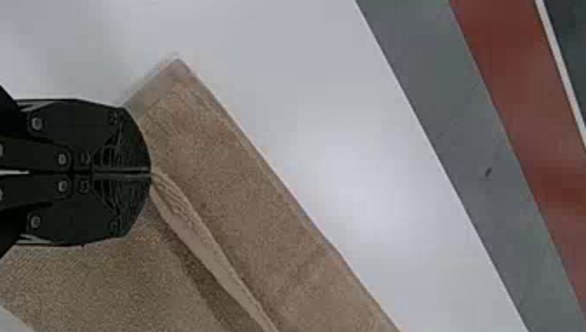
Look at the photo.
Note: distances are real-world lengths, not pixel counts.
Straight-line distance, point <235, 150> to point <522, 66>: 2610 mm.
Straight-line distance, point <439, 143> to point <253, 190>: 1716 mm.
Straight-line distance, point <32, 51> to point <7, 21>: 20 mm.
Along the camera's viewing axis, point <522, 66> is 2381 mm out.
